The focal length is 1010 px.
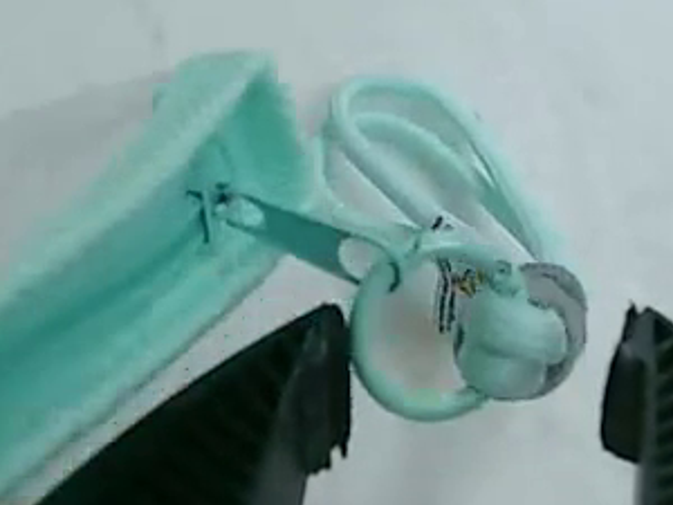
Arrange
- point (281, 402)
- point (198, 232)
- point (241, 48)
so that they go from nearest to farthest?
point (281, 402), point (198, 232), point (241, 48)

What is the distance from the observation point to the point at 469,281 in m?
0.151

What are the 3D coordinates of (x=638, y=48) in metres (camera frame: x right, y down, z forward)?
(0.086, -0.058, 0.281)

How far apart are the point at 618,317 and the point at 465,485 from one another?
5.6cm

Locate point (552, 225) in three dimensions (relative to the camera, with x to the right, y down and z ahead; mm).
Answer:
(55, -7, 251)

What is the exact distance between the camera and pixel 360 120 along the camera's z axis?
255 millimetres

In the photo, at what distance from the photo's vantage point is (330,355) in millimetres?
137

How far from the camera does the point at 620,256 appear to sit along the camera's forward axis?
249 millimetres

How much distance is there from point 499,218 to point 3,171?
0.123 metres

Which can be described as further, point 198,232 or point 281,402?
point 198,232

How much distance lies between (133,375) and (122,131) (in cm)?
8.3

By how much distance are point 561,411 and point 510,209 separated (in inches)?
2.03

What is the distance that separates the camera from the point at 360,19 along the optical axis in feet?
0.943

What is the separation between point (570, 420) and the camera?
229 millimetres

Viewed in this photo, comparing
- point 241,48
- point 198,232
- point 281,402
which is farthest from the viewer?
point 241,48

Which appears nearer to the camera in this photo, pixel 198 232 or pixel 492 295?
pixel 492 295

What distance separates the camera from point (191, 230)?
21.5 cm

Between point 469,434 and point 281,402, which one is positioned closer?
point 281,402

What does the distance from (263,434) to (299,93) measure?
17.2 cm

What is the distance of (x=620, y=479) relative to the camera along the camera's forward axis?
0.222m

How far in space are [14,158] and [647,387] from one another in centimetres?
18.6

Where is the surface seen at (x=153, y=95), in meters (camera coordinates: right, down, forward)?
(-0.048, -0.042, 0.271)

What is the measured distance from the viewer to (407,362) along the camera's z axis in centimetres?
15.1
